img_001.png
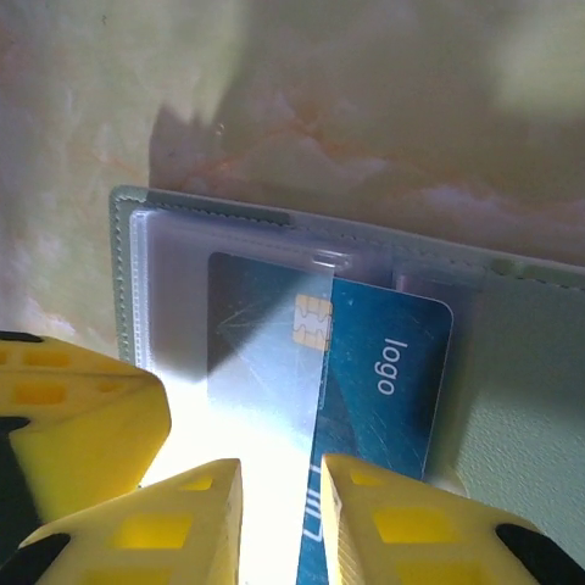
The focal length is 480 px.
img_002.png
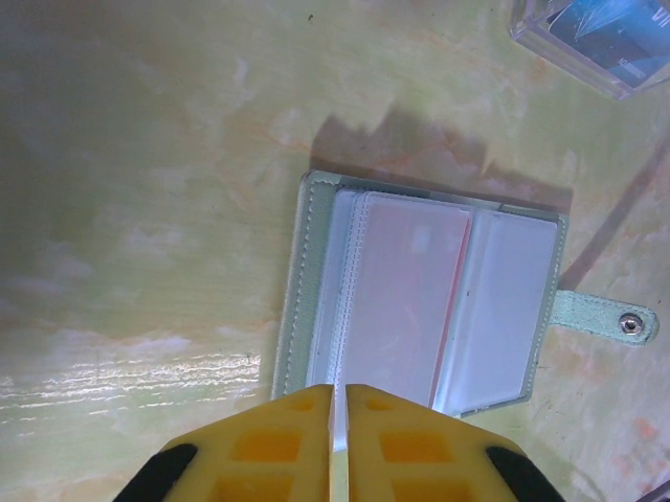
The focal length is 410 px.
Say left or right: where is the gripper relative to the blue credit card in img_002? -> Left.
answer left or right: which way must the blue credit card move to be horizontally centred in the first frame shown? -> Left.
